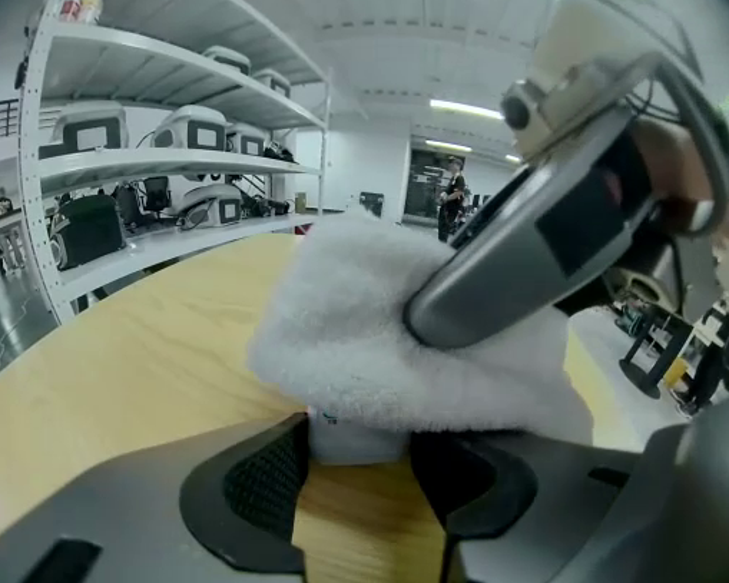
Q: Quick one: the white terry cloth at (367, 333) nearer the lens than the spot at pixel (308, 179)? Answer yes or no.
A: yes
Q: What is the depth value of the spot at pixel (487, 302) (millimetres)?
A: 73
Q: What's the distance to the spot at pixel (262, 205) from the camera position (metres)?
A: 1.572
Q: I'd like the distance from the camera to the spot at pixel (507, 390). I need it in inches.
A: 3.4
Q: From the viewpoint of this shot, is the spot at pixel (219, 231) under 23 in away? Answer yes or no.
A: no
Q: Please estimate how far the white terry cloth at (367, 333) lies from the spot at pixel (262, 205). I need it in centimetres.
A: 182.7
